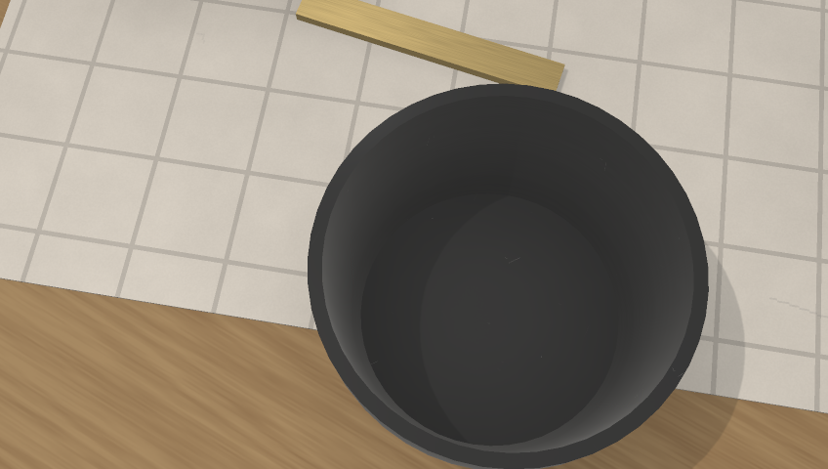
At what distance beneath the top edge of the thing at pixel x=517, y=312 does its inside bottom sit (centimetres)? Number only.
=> 6.9
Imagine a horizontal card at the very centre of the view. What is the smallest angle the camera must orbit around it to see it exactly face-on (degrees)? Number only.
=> 19
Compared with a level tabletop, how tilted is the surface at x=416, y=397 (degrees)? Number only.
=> 0
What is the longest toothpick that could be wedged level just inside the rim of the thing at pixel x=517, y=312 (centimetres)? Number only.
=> 11.4
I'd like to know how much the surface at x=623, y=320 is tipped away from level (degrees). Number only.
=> 76
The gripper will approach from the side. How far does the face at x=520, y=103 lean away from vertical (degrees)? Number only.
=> 0
